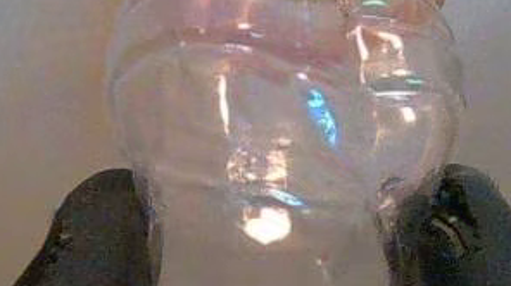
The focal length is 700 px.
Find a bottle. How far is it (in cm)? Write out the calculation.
Position in the image: (285, 68)
Edges: (125, 149), (449, 149)
Span in the image = 449 − 125 = 324 px
Physical span ≈ 4.2 cm
Depth = focal length × physical span / span in the image = 700 × 4.2 / 324 = 9.1 cm
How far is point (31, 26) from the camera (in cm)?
31.2
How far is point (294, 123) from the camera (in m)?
0.085
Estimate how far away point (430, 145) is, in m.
0.088
